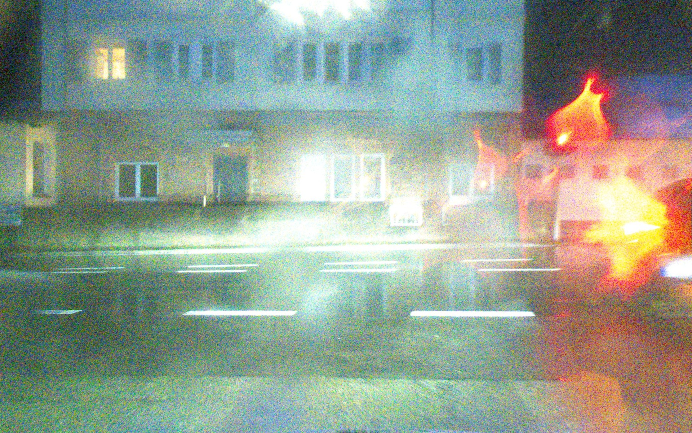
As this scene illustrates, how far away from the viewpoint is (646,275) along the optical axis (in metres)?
6.25

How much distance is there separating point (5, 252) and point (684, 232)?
54.6 feet

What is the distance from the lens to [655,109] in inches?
1080

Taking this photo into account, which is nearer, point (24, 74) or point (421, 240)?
point (421, 240)

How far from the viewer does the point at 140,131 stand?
64.7ft

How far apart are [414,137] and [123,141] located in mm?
9823

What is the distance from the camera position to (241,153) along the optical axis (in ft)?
64.9

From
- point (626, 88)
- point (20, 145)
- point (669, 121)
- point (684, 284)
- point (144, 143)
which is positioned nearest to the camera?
point (684, 284)

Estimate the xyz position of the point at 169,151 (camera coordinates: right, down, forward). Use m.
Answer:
(-6.18, -2.00, 19.72)

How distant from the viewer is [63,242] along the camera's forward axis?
54.6 ft

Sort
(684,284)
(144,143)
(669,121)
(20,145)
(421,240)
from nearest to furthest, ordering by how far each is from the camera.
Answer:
(684,284) → (421,240) → (20,145) → (144,143) → (669,121)

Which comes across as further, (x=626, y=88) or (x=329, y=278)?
(x=626, y=88)

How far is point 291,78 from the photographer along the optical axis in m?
19.2

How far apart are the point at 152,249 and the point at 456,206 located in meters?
9.75

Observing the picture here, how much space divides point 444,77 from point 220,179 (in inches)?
326

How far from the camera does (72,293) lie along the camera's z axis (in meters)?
19.8

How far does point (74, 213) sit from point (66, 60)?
5.58m

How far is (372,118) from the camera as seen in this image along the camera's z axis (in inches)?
765

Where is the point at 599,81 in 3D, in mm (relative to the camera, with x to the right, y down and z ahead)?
(12631, -6364, 29591)

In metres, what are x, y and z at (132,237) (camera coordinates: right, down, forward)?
(-6.36, 0.67, 16.91)

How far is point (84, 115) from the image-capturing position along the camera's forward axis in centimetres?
1973

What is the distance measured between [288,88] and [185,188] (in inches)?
188

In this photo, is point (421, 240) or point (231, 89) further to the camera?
point (231, 89)
